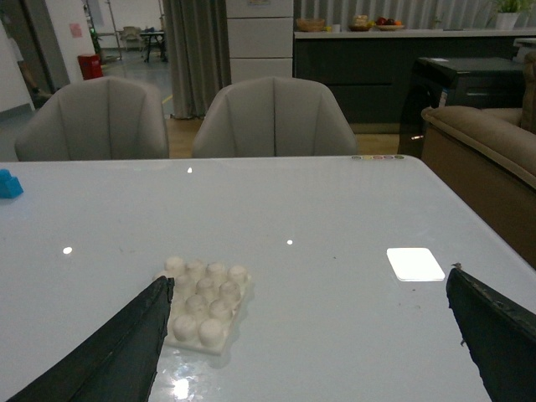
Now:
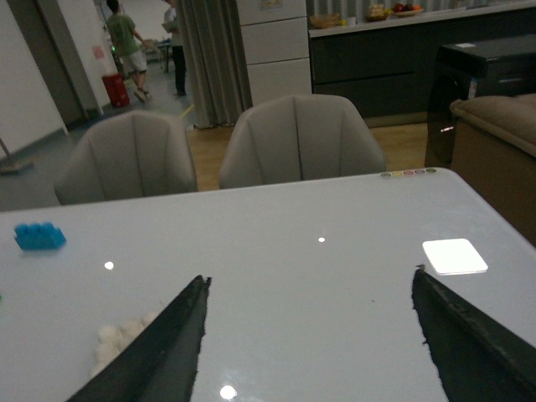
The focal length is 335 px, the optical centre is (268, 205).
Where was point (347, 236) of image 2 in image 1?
[315, 206]
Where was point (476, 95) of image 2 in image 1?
[445, 105]
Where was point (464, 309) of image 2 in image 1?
on the gripper
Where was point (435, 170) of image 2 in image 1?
[402, 157]
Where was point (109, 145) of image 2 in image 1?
[79, 107]
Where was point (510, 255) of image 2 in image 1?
[467, 229]
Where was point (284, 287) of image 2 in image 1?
[248, 245]
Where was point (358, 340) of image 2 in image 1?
[319, 292]
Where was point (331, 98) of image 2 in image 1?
[310, 82]
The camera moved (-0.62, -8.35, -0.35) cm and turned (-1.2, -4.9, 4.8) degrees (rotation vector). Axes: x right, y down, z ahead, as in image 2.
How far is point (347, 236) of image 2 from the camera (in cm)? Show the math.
In image 1: (315, 206)
Lens distortion: small
With the camera's turn undone = (315, 206) rotated by (1.2, 4.9, -4.8) degrees = (344, 194)
Disparity in y = 194 - 236 = -42 px
Pixels from centre = 194 - 205 = -11 px
Depth = (focal length * move down - pixels from centre * move ahead) / disparity = (335 * (-8.35) - (-11) * (-0.35)) / (-42) = (-2797.25 - 3.85) / (-42) = -2801.1 / (-42) = 66.7 cm
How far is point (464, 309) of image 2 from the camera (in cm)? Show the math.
In image 1: it moves with the camera, so can't triangulate
Depth ≈ 7.8 cm
